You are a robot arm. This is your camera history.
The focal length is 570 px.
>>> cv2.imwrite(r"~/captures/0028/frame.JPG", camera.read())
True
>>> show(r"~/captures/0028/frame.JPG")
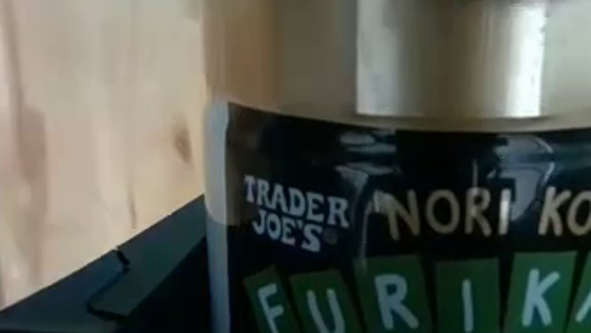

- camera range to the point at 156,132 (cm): 29
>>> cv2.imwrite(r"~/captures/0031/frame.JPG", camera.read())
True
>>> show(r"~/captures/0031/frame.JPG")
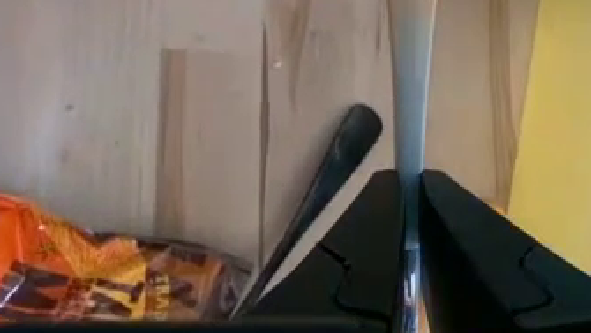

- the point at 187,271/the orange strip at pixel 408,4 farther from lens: point at 187,271
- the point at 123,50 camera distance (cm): 25
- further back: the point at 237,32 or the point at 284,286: point at 237,32
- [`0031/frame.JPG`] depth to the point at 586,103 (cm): 26
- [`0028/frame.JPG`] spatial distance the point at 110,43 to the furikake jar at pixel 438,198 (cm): 27
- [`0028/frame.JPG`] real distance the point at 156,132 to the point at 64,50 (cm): 6
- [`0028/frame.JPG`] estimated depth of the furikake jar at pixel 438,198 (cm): 6
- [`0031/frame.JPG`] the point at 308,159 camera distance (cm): 27
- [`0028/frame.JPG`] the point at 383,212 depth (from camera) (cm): 6
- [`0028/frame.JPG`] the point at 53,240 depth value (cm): 26
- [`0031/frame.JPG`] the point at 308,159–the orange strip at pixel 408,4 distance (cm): 17
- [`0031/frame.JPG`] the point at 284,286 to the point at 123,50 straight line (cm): 20
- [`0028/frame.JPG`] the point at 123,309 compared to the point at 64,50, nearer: point at 123,309
